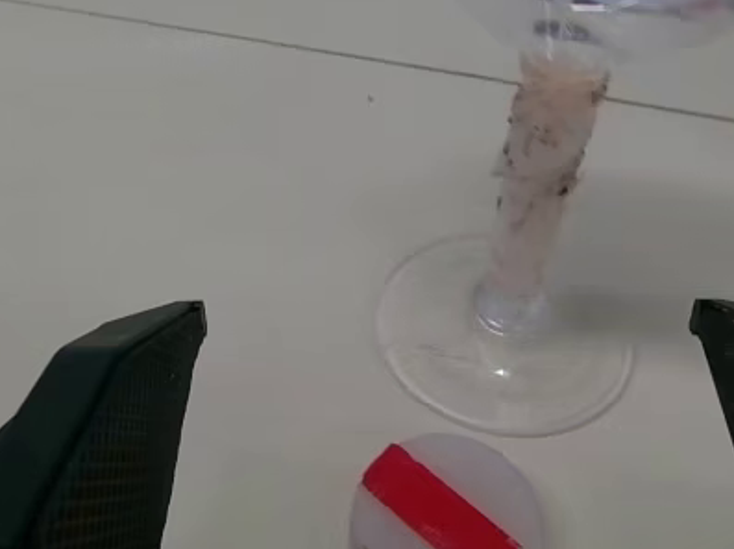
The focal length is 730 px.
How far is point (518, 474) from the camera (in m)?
0.169
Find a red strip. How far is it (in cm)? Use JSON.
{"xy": [407, 487], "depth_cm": 16.1}
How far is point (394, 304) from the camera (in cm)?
21.4
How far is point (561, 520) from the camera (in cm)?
16.0
